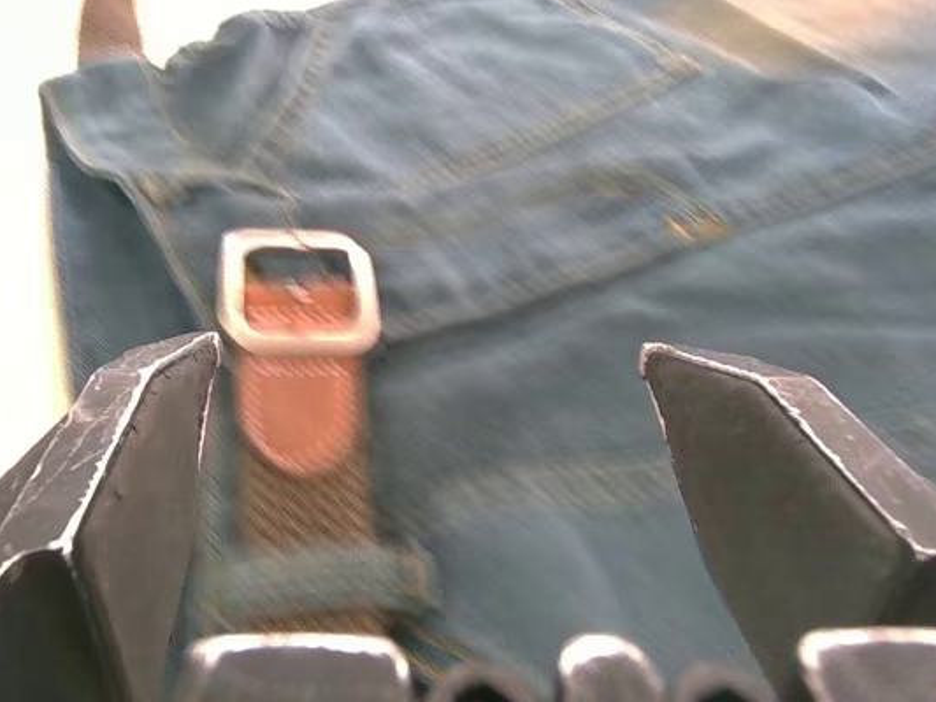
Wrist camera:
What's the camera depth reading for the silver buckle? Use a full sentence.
From where the picture was taken, the silver buckle is about 19.6 cm away.
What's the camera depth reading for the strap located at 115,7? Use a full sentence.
From where the picture was taken, the strap located at 115,7 is about 34.9 cm away.
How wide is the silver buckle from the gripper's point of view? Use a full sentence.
The breadth of the silver buckle is about 4.7 cm.
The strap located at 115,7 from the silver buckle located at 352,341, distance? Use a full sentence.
In the real scene, the strap located at 115,7 and the silver buckle located at 352,341 are separated by 25.5 cm, point to point.
